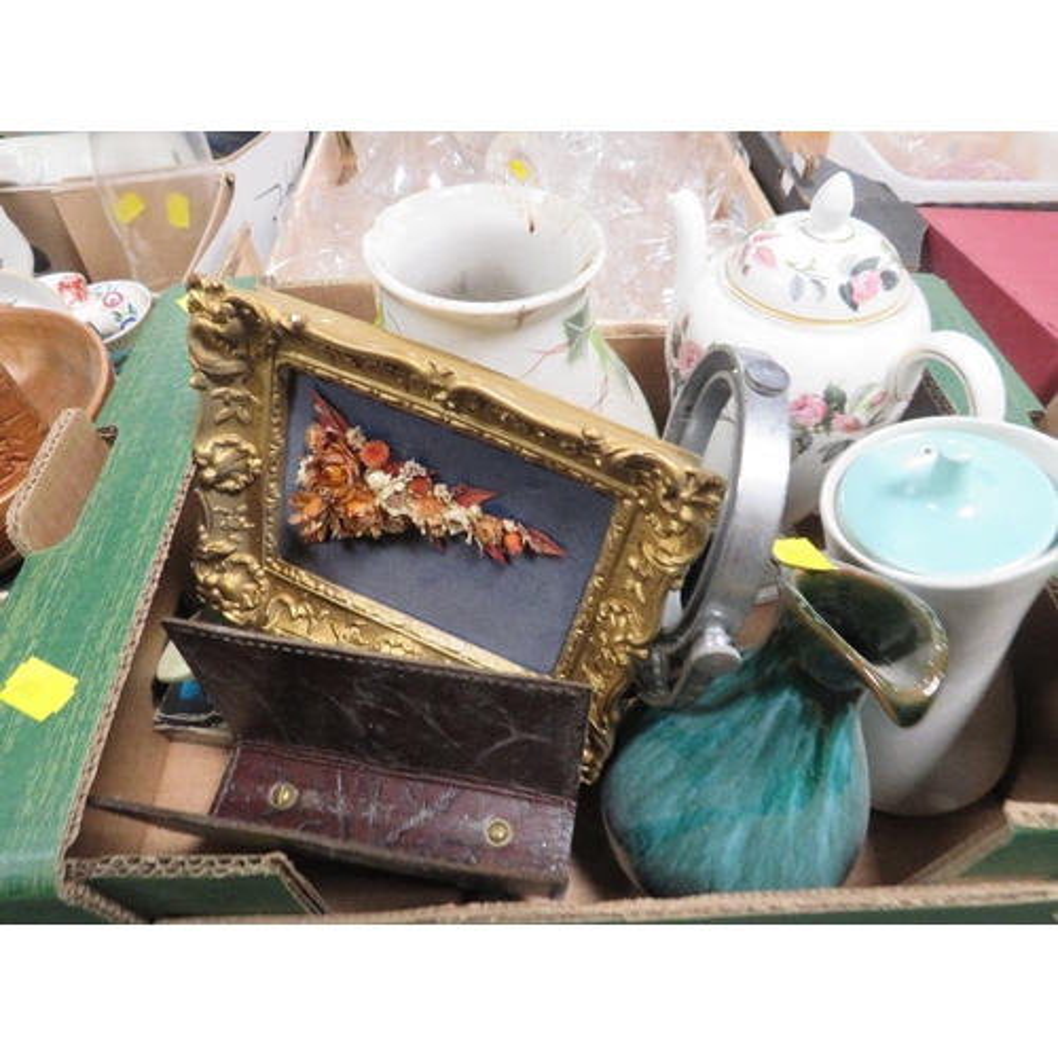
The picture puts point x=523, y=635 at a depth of 22.9 inches.
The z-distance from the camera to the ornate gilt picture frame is 21.7 inches.
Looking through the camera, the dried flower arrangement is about 22.5 inches away.
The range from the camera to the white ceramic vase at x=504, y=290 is 25.1 inches.
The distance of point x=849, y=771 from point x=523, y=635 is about 6.6 inches.
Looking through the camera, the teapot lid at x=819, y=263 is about 24.4 inches away.
